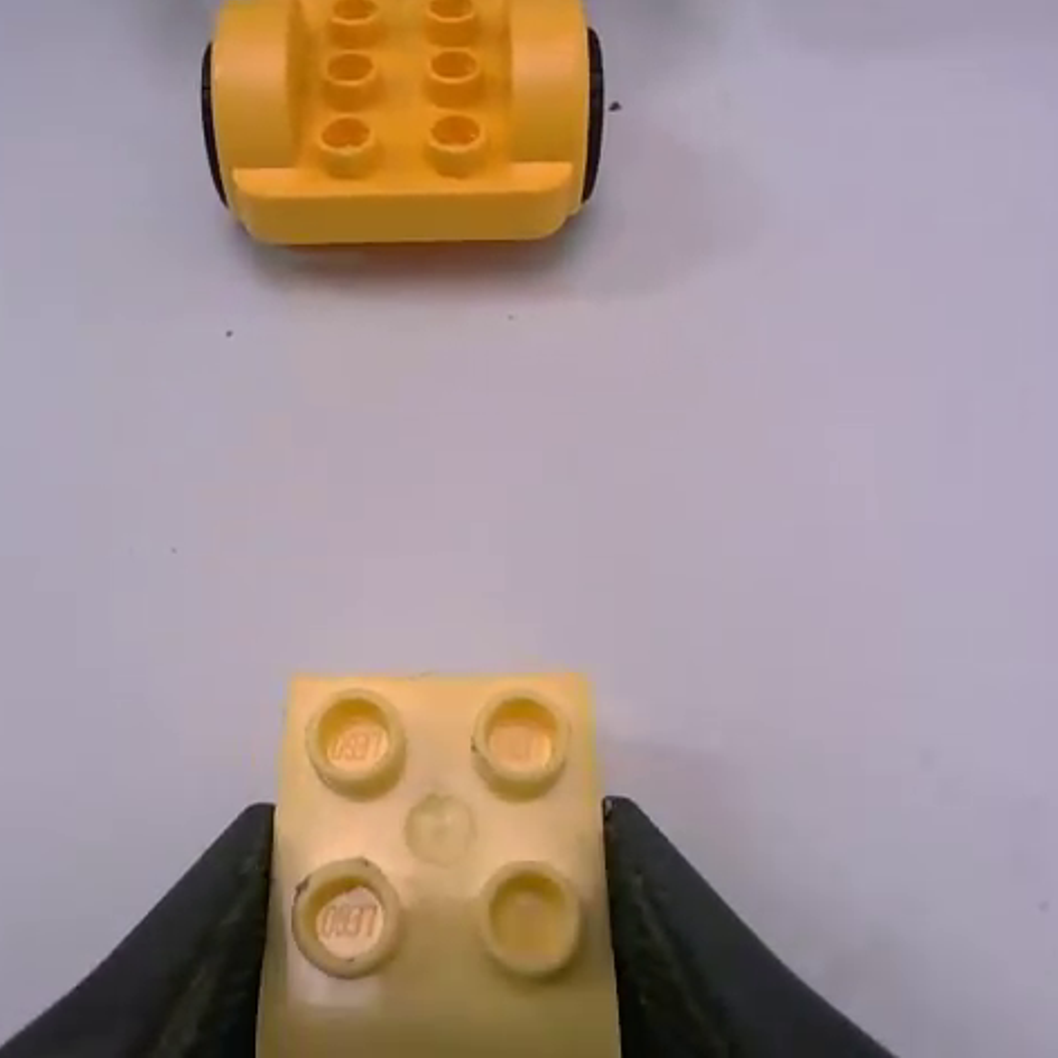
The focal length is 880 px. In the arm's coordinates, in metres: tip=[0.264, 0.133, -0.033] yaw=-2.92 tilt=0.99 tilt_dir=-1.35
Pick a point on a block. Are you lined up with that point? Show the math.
Block: at (440, 879)
Going straight down, the gripper lands at: (444, 852)
Offset right in the picture ≈ 0.000 m
Offset up in the picture ≈ -0.004 m
Picture right, in the arm's axes = (cos(yaw), sin(yaw)) = (cos(-2.92), sin(-2.92)) = (-0.976, -0.220)
Picture up, in the arm's axes = (-sin(yaw), cos(yaw)) = (0.220, -0.976)
Move = offset right × picture right + offset up × picture up = 0.000 × (-0.976, -0.220) + (-0.004) × (0.220, -0.976) = (-0.001, 0.004) m
Target = tip + move = (0.264, 0.133) + (-0.001, 0.004) = (0.263, 0.137) m
Distance to move = √((-0.001)² + 0.004²) = 0.004 m
Lined up (within 0.02 m)? 0.004 < 0.02, so yes
